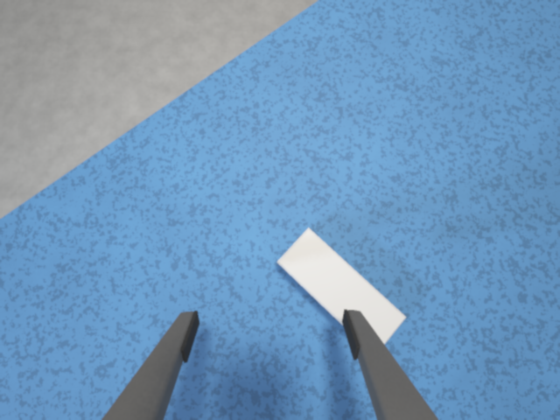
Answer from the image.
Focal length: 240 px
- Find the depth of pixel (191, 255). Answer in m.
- 0.175 m
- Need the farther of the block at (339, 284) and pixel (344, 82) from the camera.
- pixel (344, 82)
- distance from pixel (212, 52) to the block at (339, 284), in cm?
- 100.6 cm
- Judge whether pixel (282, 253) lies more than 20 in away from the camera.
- no
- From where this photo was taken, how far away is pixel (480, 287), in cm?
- 17.1 cm
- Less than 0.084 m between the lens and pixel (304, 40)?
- no
